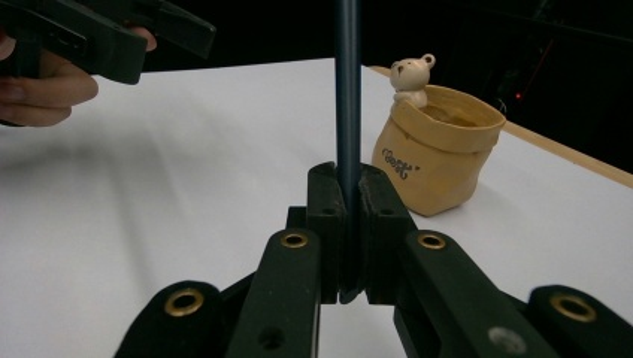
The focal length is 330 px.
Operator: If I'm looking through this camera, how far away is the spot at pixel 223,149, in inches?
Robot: 11.6
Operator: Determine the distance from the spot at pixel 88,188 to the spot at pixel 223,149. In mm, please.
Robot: 107
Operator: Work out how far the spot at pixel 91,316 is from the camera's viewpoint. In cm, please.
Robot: 15.7
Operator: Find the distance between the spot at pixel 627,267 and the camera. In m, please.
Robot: 0.224
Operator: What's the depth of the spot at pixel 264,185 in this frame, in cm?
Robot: 25.8
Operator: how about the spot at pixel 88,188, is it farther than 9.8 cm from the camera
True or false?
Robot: true
